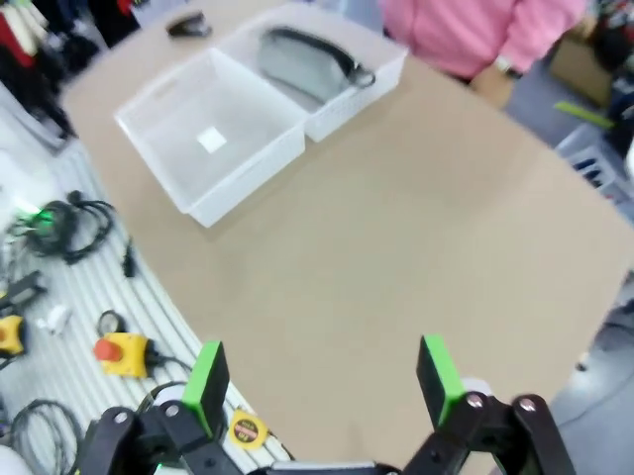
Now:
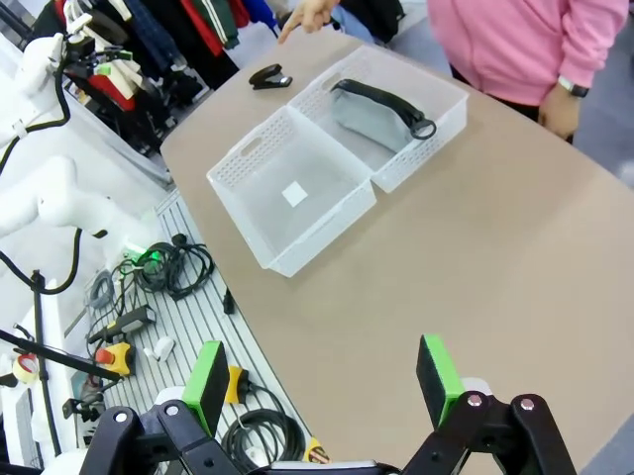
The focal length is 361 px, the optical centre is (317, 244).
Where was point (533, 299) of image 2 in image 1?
[472, 249]
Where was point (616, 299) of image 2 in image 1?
[552, 253]
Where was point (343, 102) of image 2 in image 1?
[271, 49]
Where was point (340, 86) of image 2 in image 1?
[272, 31]
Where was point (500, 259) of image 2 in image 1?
[437, 210]
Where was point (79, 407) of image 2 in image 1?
out of view
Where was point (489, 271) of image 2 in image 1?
[427, 221]
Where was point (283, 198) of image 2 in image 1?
[199, 144]
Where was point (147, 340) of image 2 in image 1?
[39, 311]
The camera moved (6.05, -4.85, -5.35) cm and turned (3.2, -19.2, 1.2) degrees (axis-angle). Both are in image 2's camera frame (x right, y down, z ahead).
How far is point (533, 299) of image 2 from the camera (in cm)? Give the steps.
Same point in image 1: (472, 249)
Lens distortion: too large to triangulate
Depth by eye: about 41.1 cm
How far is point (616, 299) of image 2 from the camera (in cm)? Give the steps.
Same point in image 1: (552, 253)
Lens distortion: too large to triangulate
Depth by eye: about 35.4 cm
